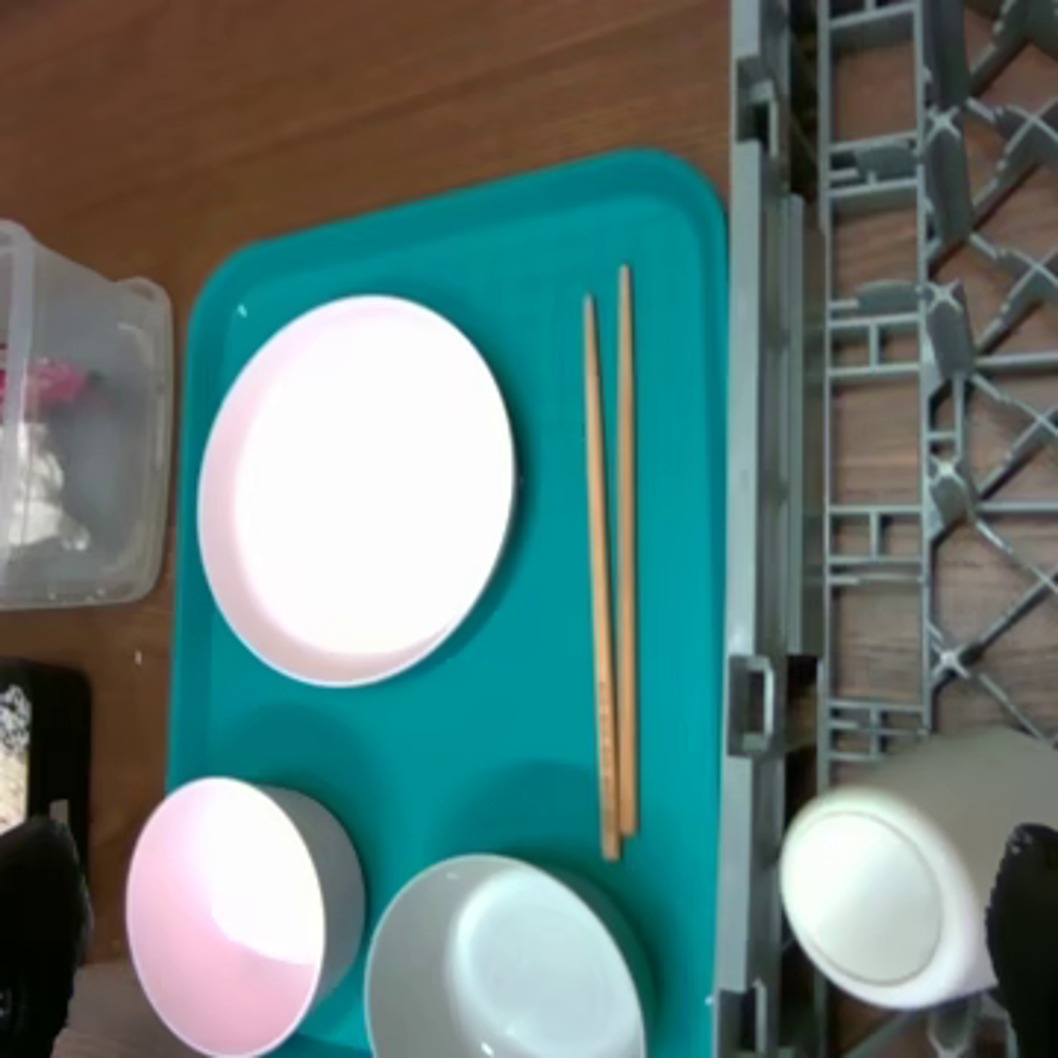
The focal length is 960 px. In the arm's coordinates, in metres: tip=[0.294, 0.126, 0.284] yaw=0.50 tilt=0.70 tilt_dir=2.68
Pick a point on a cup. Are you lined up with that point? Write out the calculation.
Cup: pixel (924, 880)
Going straight down, the gripper lands at: (870, 709)
Offset right in the image ≈ 0.024 m
Offset up in the image ≈ -0.035 m
Image right, in the arm's axes = (cos(yaw), sin(yaw)) = (cos(0.50), sin(0.50)) = (0.878, 0.479)
Image up, in the arm's axes = (-sin(yaw), cos(yaw)) = (-0.479, 0.878)
Move = offset right × image right + offset up × image up = 0.024 × (0.878, 0.479) + (-0.035) × (-0.479, 0.878) = (0.038, -0.019) m
Goal = tip + move = (0.294, 0.126) + (0.038, -0.019) = (0.332, 0.107) m
Distance to move = √(0.038² + (-0.019)²) = 0.042 m
Lined up (within 0.02 m)? 0.042 ≥ 0.02, so no
